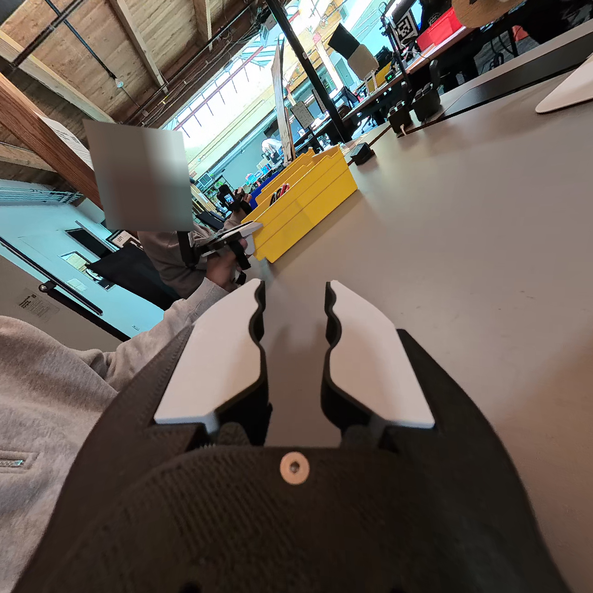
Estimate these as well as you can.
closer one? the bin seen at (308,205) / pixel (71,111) Pretty sure it's the bin seen at (308,205).
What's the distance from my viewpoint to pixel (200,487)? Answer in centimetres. I'd say 4.7 cm.
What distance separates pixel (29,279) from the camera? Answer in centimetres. Somewhere near 310.2 cm.
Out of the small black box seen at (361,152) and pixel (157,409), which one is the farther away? The more distant is the small black box seen at (361,152).
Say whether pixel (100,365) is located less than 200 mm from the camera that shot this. No.
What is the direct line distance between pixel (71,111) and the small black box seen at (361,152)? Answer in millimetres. Close to 5550 mm.
